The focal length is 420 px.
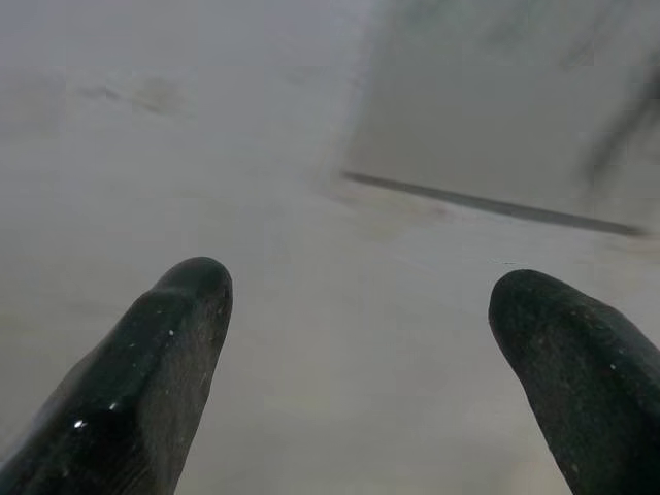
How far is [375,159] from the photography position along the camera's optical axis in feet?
1.07

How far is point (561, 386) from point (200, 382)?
0.07 meters

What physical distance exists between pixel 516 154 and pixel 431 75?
9.3cm

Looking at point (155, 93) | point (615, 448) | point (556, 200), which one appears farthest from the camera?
point (556, 200)

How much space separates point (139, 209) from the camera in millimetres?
329

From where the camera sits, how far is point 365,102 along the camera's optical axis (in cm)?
31.0

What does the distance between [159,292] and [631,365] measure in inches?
3.11

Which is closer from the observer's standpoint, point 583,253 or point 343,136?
point 343,136

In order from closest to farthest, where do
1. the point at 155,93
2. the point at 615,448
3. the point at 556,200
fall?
the point at 615,448, the point at 155,93, the point at 556,200

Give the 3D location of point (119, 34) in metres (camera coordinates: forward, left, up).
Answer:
(0.281, 0.147, 0.141)

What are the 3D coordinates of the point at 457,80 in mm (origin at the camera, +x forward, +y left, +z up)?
(307, -88, 119)

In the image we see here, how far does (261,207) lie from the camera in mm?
336

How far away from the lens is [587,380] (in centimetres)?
6.8

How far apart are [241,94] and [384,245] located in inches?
6.45

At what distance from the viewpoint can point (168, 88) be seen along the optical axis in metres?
0.30

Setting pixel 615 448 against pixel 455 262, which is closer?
pixel 615 448

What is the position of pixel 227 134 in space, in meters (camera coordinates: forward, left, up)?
(0.312, 0.081, 0.081)

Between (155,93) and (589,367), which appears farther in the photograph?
(155,93)

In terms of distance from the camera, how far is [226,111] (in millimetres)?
306

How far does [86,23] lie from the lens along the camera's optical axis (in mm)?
277

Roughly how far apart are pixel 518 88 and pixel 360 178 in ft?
0.44

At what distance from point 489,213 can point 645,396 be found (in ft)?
1.01

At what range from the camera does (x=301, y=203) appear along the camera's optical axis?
1.105 feet
